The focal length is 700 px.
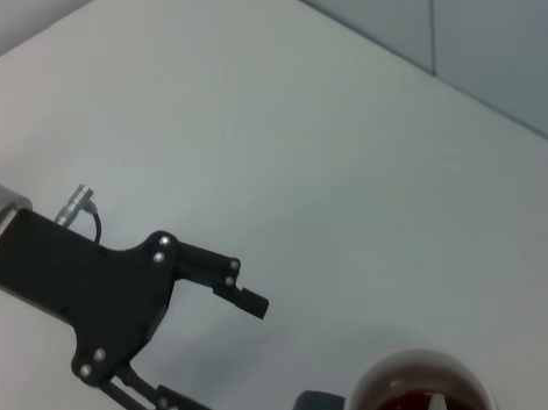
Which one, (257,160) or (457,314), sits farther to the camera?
(257,160)

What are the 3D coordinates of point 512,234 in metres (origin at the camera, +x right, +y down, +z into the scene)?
(0.178, 0.022, 0.519)

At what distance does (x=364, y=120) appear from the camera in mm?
624

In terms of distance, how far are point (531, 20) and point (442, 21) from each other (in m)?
0.096

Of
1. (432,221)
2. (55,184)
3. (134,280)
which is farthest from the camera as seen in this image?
(55,184)

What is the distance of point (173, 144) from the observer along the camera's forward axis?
2.145 ft

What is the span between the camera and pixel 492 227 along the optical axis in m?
0.526

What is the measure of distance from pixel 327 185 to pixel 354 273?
9.1 cm

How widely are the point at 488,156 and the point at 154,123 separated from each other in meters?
0.311

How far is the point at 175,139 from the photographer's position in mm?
658

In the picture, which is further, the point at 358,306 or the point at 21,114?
the point at 21,114

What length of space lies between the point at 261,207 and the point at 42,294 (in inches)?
8.99

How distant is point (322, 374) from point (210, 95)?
31.5 cm

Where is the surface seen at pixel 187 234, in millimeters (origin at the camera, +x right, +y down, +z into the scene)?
(-71, 24, 586)

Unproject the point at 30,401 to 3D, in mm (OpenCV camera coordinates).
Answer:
(-172, 140, 522)

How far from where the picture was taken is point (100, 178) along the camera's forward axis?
0.646 meters

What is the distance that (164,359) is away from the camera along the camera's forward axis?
519mm

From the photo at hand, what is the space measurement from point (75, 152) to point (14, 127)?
0.279 feet

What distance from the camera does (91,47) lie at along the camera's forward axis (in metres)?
0.776

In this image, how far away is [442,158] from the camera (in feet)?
1.894

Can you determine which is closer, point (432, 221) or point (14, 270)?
point (14, 270)

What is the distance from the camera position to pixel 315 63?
68.4 cm

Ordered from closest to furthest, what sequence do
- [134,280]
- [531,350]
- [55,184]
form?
1. [134,280]
2. [531,350]
3. [55,184]
